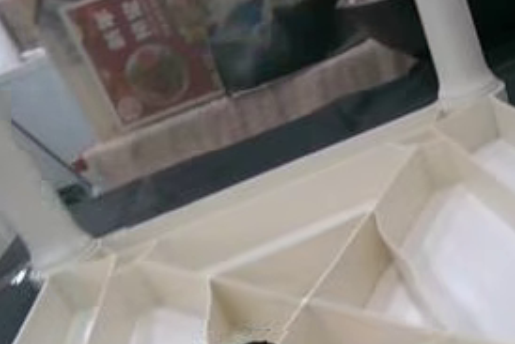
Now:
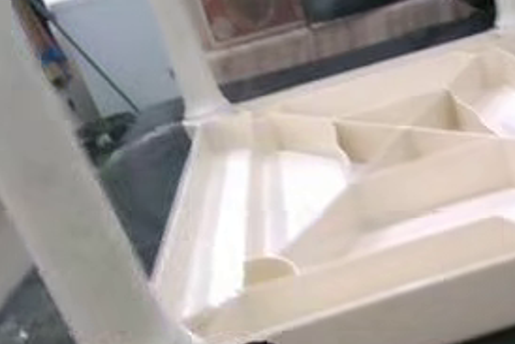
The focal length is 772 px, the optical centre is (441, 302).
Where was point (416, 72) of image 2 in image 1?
[336, 175]
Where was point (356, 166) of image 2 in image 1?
out of view
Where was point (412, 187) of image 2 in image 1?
out of view
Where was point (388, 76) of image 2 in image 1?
[299, 184]
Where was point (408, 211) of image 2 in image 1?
out of view
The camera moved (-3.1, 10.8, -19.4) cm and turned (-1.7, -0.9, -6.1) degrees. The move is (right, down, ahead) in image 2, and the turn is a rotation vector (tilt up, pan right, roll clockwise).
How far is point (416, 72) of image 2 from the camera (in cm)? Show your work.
In image 1: (336, 175)
Lens distortion: small
Without the rotation = (336, 175) rotated by (1.7, 0.9, 6.1) degrees = (363, 142)
Parallax in y = 142 - 72 = 70 px
Pixels from centre = 142 - 302 = -160 px
Depth = (focal length * move down - pixels from centre * move ahead) / parallax = (772 * 10.8 - (-160) * (-19.4)) / 70 = (8337.6 - 3104) / 70 = 5233.6 / 70 = 74.8 cm
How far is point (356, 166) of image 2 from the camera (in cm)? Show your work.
In image 1: out of view, so can't triangulate
Depth: about 59.9 cm
